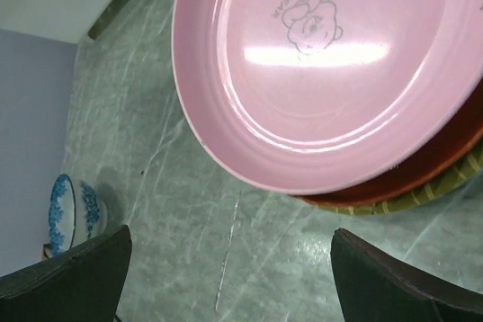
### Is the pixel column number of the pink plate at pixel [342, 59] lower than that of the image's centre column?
no

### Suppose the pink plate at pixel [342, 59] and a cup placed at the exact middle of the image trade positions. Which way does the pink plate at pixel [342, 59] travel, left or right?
left

